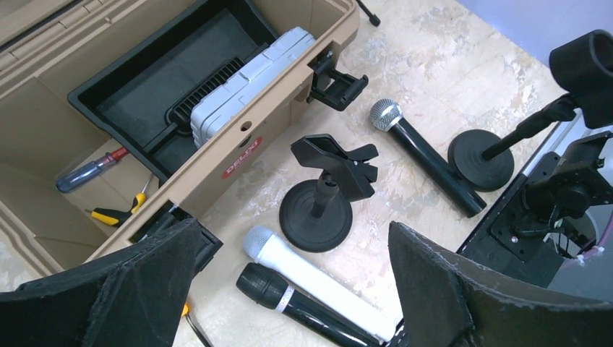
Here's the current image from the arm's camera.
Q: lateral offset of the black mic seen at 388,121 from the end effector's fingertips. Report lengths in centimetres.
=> right: 13.1 cm
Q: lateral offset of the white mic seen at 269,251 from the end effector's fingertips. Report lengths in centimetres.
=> left: 4.7 cm
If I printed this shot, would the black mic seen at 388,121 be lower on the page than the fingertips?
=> no
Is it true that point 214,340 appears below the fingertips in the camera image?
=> yes
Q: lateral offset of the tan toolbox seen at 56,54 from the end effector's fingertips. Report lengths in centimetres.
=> left: 27.5 cm
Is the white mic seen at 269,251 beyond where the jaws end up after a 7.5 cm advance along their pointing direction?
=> yes
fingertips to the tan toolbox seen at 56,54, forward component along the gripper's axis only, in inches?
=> roughly 9.8 in
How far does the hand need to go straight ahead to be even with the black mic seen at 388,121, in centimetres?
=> roughly 31.1 cm
